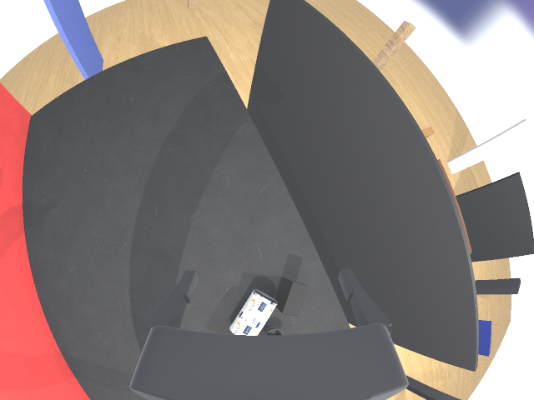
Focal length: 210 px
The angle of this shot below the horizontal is 72°.
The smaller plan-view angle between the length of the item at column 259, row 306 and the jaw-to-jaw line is 58°.
